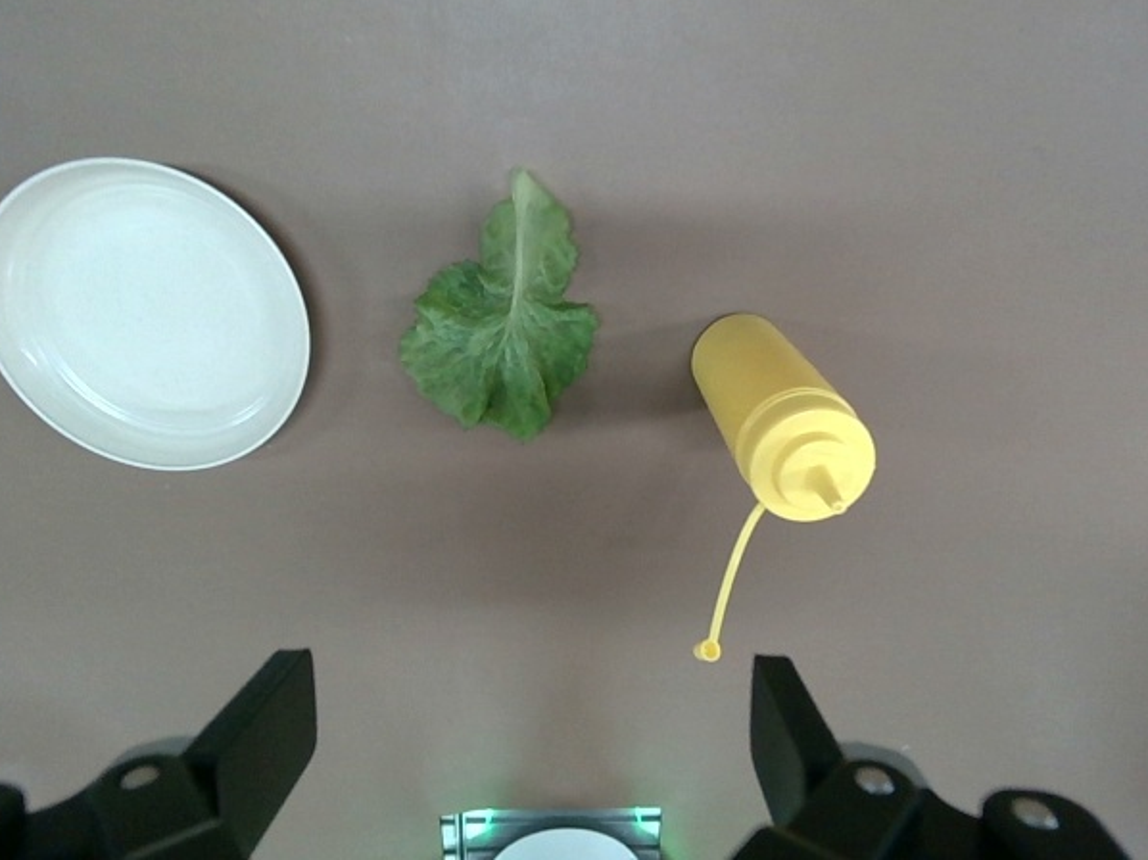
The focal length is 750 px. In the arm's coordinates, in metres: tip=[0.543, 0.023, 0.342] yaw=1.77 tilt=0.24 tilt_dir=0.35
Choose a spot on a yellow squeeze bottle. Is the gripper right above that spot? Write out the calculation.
Yellow squeeze bottle: pixel (797, 438)
Spot straight below the gripper: (547, 318)
Gap right in the image: about 0.118 m
Gap up in the image: about -0.026 m
Image right, in the arm's axes = (cos(yaw), sin(yaw)) = (cos(1.77), sin(1.77)) = (-0.198, 0.980)
Image up, in the arm's axes = (-sin(yaw), cos(yaw)) = (-0.980, -0.198)
Move = gap right * image right + gap up * image up = 0.118 * (-0.198, 0.980) + (-0.026) * (-0.980, -0.198) = (0.002, 0.121) m
Target = tip + move = (0.543, 0.023) + (0.002, 0.121) = (0.545, 0.144) m
Distance to move = sqrt(0.002^2 + 0.121^2) = 0.121 m
Lined up (within 0.02 m)? 0.121 >= 0.02, so no
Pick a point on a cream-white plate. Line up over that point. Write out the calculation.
Cream-white plate: pixel (144, 317)
Spot straight below the gripper: (547, 318)
Gap right in the image: about -0.258 m
Gap up in the image: about 0.005 m
Image right, in the arm's axes = (cos(yaw), sin(yaw)) = (cos(1.77), sin(1.77)) = (-0.198, 0.980)
Image up, in the arm's axes = (-sin(yaw), cos(yaw)) = (-0.980, -0.198)
Move = gap right * image right + gap up * image up = -0.258 * (-0.198, 0.980) + 0.005 * (-0.980, -0.198) = (0.046, -0.254) m
Target = tip + move = (0.543, 0.023) + (0.046, -0.254) = (0.589, -0.231) m
Distance to move = sqrt(0.046^2 + (-0.254)^2) = 0.258 m
Lined up before moving (within 0.02 m)? 0.258 >= 0.02, so no
